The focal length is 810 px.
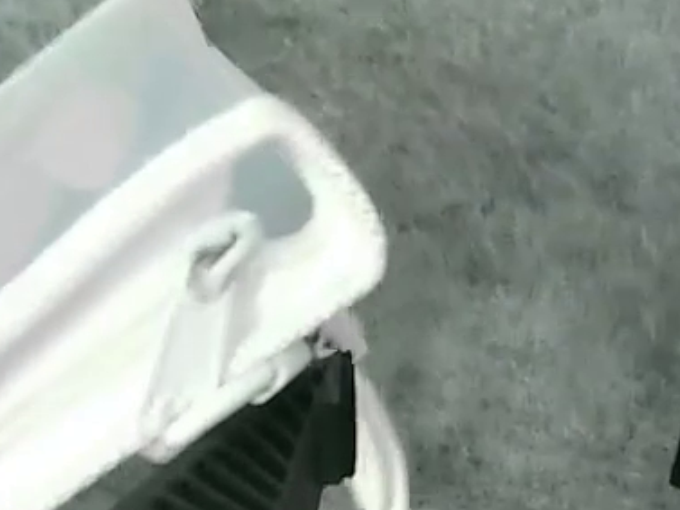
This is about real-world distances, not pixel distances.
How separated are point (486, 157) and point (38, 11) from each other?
6.70 inches

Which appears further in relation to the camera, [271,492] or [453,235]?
[453,235]

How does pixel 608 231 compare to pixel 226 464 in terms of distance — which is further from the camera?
pixel 608 231

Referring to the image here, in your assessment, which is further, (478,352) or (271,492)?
(478,352)

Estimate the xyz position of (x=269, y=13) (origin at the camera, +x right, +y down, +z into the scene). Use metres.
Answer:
(-0.024, -0.085, 0.288)

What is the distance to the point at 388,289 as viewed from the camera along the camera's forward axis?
26.0cm

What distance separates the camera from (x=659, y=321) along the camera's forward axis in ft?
0.793

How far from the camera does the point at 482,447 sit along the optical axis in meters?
0.244

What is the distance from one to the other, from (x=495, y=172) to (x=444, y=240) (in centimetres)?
2.8

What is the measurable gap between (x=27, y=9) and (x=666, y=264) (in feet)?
0.787

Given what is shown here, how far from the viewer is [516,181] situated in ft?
0.852

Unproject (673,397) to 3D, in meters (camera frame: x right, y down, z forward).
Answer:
(0.100, 0.043, 0.236)

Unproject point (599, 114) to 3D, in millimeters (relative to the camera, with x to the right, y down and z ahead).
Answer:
(85, -46, 259)

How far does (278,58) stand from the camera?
0.284 metres

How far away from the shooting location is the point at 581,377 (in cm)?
24.3

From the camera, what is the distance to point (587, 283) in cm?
24.8

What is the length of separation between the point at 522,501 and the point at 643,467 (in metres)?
0.037

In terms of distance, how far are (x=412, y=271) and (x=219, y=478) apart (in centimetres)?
16.3

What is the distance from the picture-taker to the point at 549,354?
246 millimetres

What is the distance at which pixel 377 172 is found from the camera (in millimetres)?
269

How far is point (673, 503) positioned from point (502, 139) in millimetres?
124
